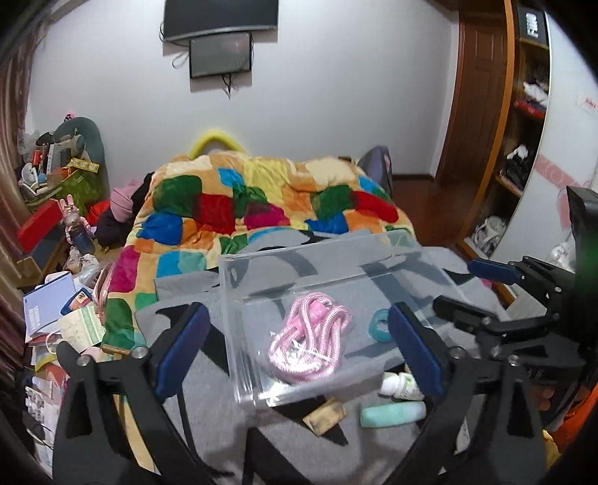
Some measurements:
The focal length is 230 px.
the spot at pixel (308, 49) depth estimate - 118.0 cm
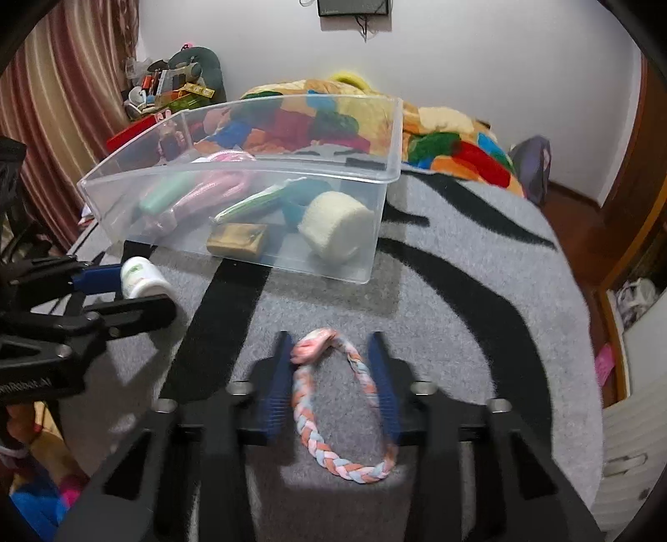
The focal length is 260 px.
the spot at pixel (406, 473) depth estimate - 8.2 cm
